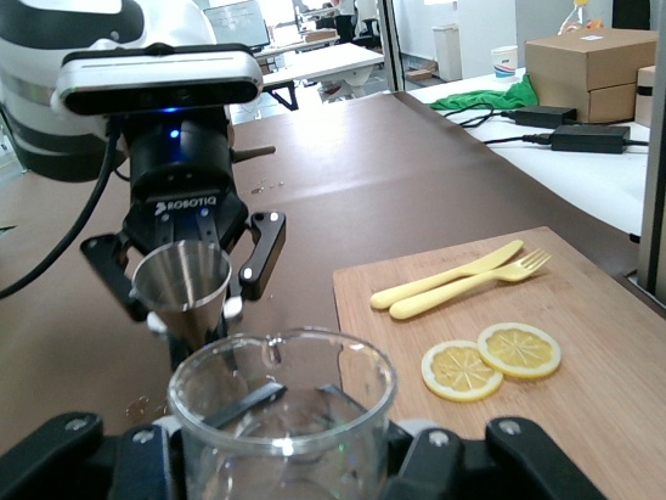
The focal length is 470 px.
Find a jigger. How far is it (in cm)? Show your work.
Location: (182, 281)
Edge pixels: (156, 250), (222, 320)
Span in the image = √((222 - 156)² + (320 - 250)²) = 96 px
Physical span ≈ 5.0 cm
Depth = focal length · physical span / span in the image = 470 · 5.0 / 96 = 24.5 cm
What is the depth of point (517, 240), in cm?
48.1
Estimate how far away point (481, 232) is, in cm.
55.5
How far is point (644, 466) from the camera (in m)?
0.253
